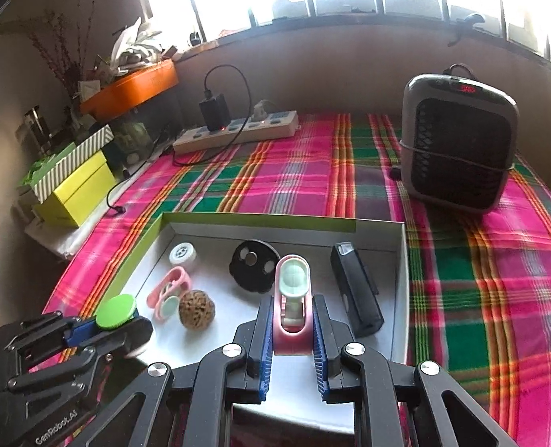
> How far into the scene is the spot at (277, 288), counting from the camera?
11.5 cm
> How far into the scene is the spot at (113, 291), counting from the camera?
19.0 cm
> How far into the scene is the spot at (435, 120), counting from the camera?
16.7 cm
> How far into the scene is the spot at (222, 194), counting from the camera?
31.6 cm
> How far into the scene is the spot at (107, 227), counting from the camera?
34.1 cm
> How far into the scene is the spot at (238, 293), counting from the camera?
19.8 cm
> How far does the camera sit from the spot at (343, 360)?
7.3 cm
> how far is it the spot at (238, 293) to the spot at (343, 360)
13.7 cm
